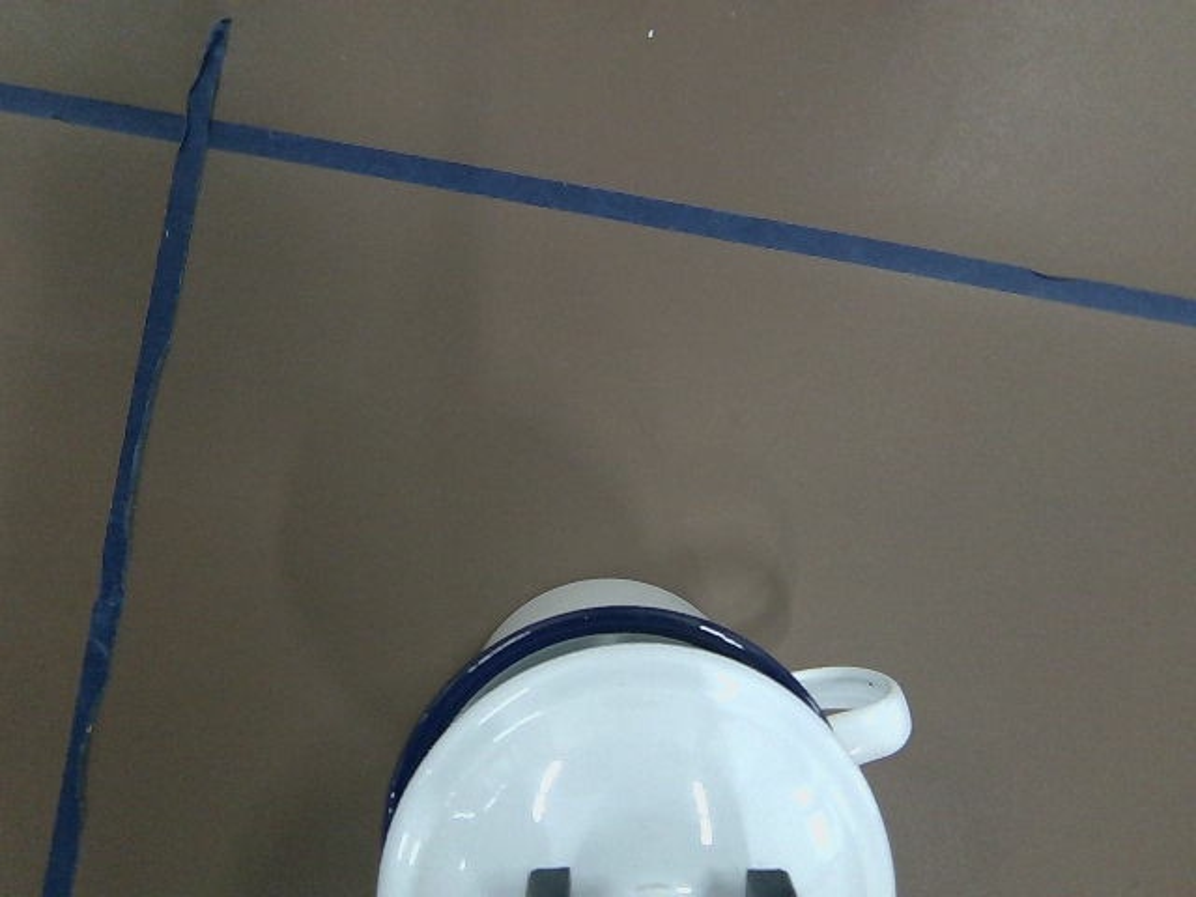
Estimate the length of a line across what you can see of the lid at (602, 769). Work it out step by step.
Physical size ≈ 8.7 cm
Edges: (415, 769), (858, 769)
Size in the image = 858 − 415 = 443 px
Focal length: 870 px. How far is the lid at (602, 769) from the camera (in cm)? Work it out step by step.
Distance from the camera = focal length × physical size ÷ size in the image = 870 × 8.7 ÷ 443 = 17.1 cm
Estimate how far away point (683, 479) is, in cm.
30.0
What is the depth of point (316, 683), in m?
0.297
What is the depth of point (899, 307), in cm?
30.2
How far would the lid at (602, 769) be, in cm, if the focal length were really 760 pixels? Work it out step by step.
Distance from the camera = focal length × physical size ÷ size in the image = 760 × 8.7 ÷ 443 = 14.9 cm
